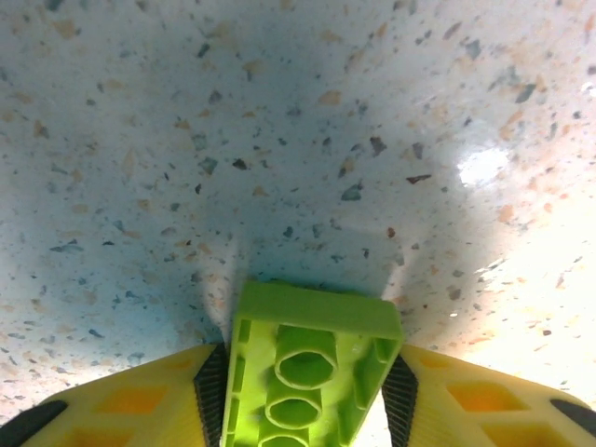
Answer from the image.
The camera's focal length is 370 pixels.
Measure the spot at (x=495, y=150) to the light green lego seen at (x=312, y=358), straight line. In millimetres, please. A rough figure will do. 54 mm
Measure the spot at (x=263, y=399) to the spot at (x=531, y=287), straight line. In millimetres, please. A rough figure will do. 67 mm
Measure the spot at (x=205, y=284) to the spot at (x=302, y=45), straight line. In millimetres, please. A rough figure will do. 52 mm
Measure the spot at (x=291, y=147) to the spot at (x=89, y=153), straight line. In millimetres, please. A rough figure will do. 36 mm
If I'm looking through this camera, how far away is the light green lego seen at (x=312, y=358)? In millimetres, please. A rough figure will do. 78 mm
Give the depth of the spot at (x=89, y=153) relative to the camera. In millimetres, please. A rough figure will do. 64 mm
Guess how far the spot at (x=205, y=284) is from the lens. In millimetres, please. A rough figure will do. 80 mm
